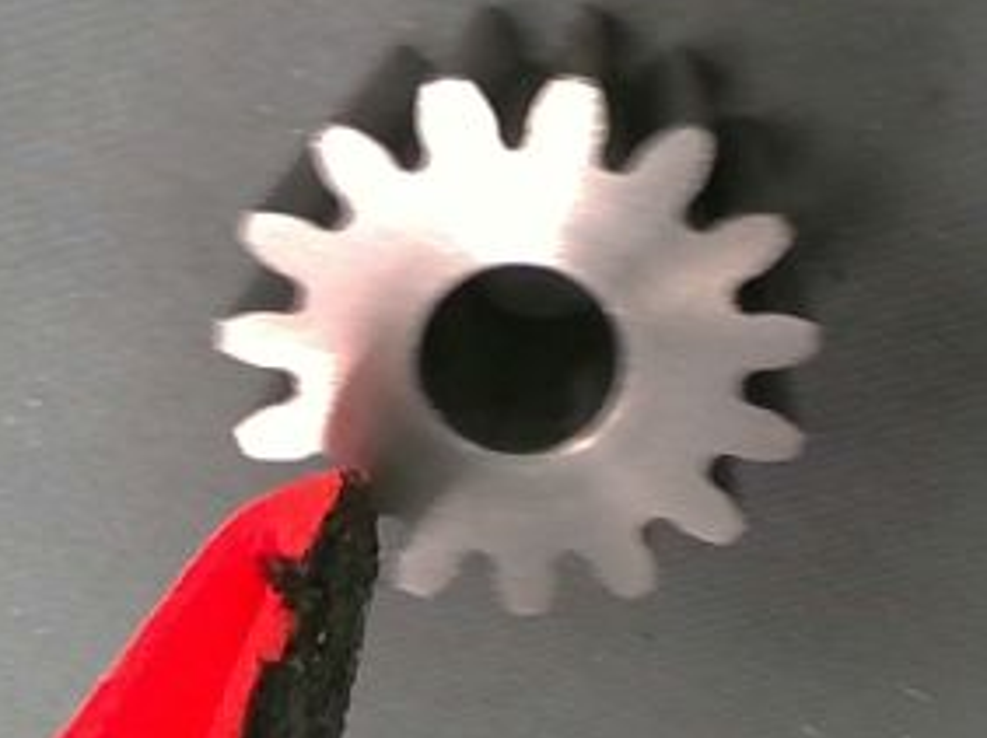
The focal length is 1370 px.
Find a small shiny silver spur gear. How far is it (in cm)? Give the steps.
Position in the image: (516, 341)
Edges: (388, 499), (700, 131)
Size in the image = sqrt((700 - 388)^2 + (499 - 131)^2) = 482 px
Physical size: about 3.5 cm
Distance = focal length * physical size / size in the image = 1370 * 3.5 / 482 = 9.9 cm
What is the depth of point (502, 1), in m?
0.112
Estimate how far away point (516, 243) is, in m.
0.092
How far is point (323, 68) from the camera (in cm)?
11.3
